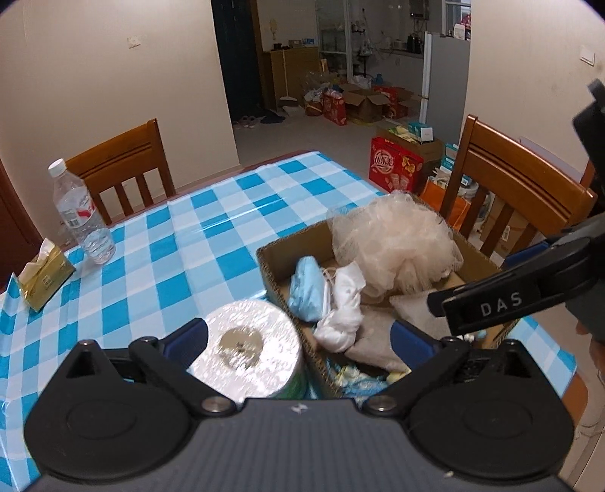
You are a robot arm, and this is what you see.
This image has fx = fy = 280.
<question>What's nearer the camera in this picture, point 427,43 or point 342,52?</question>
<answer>point 427,43</answer>
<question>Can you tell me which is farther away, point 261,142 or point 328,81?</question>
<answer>point 328,81</answer>
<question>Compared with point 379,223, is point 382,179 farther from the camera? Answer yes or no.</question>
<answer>Yes</answer>
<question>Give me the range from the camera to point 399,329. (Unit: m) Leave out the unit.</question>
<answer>0.12</answer>
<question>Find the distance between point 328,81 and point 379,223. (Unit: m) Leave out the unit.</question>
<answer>3.75</answer>
